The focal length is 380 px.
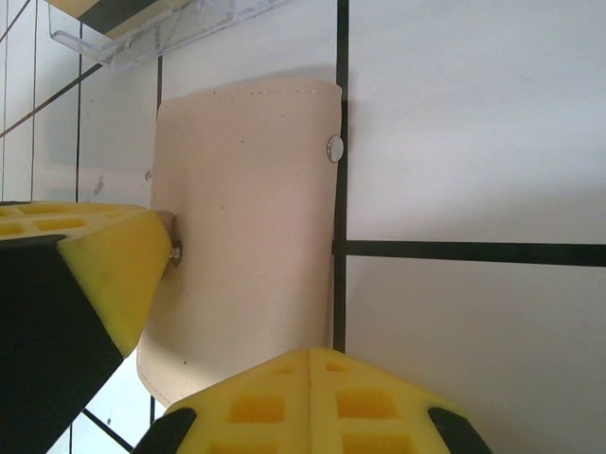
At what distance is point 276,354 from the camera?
0.313 ft

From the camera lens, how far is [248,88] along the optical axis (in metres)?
0.102

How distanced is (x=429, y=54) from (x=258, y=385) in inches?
3.21

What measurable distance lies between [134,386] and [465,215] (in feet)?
0.552

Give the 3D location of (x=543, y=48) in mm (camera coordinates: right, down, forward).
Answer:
(46, -35, 71)

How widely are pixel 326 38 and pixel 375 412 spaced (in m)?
0.097

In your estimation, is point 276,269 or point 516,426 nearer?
point 516,426

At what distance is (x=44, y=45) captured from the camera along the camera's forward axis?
28.2 cm

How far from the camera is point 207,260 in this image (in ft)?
0.363

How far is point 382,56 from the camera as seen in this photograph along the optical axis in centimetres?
9.4

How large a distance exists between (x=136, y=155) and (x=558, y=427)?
0.604ft

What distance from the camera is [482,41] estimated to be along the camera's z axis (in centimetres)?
7.9

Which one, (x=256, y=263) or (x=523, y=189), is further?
(x=256, y=263)

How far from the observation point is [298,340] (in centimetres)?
9.5

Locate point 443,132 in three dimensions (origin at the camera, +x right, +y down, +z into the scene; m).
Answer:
(0.032, -0.022, 0.084)

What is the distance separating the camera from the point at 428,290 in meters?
0.085

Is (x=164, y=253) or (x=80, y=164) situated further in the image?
(x=80, y=164)

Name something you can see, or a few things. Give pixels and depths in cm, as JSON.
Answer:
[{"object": "snap", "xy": [334, 148], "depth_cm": 9.4}]
